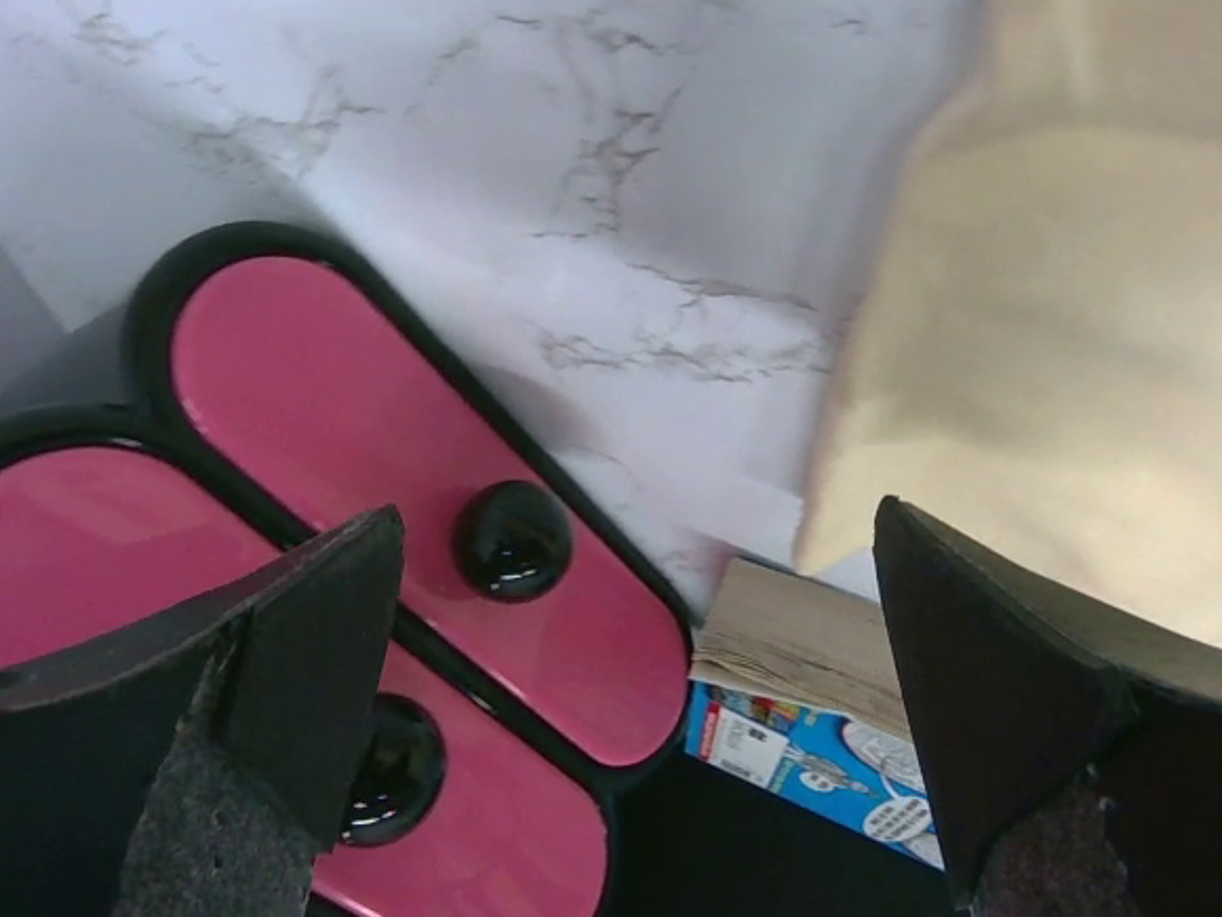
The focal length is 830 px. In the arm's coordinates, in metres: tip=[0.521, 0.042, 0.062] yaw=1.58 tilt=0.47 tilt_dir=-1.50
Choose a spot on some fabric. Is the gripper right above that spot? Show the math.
Fabric: pixel (1075, 367)
Spot straight below the gripper: (729, 356)
Error right in the picture ≈ 0.060 m
Error up in the picture ≈ 0.024 m
Picture right, in the arm's axes = (cos(yaw), sin(yaw)) = (cos(1.58), sin(1.58)) = (-0.009, 1.000)
Picture up, in the arm's axes = (-sin(yaw), cos(yaw)) = (-1.000, -0.009)
Move = error right × picture right + error up × picture up = 0.060 × (-0.009, 1.000) + 0.024 × (-1.000, -0.009) = (-0.025, 0.060) m
Goal = tip + move = (0.521, 0.042) + (-0.025, 0.060) = (0.496, 0.102) m
Distance to move = √((-0.025)² + 0.060²) = 0.065 m
Lined up (within 0.02 m)? 0.065 ≥ 0.02, so no
